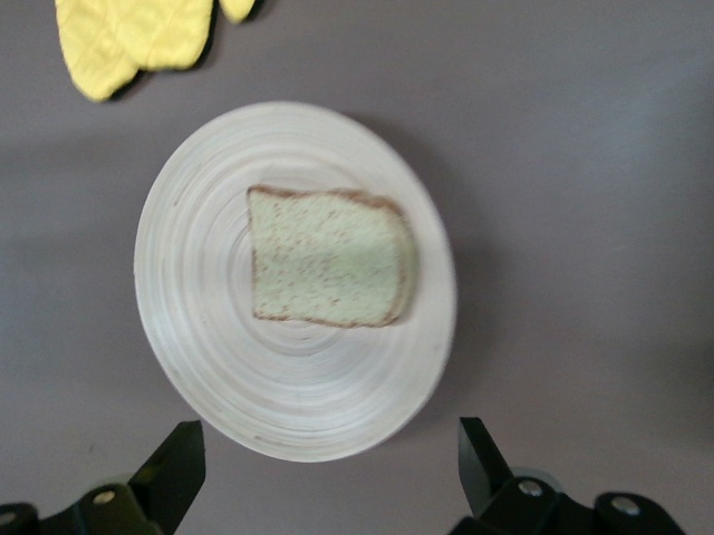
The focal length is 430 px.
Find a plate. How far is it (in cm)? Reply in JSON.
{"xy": [298, 390], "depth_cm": 38.9}
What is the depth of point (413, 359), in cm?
33.9
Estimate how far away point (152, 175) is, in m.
0.445
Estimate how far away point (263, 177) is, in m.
0.364
